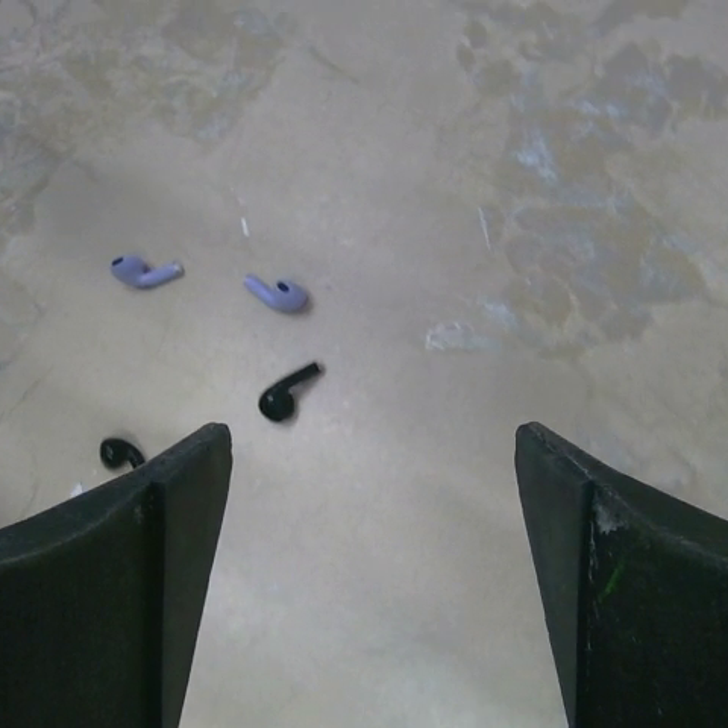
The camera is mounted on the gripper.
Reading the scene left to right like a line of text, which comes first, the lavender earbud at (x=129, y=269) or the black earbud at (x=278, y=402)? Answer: the lavender earbud
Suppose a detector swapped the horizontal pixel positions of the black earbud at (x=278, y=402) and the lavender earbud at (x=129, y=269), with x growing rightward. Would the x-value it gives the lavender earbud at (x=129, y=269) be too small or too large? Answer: too large
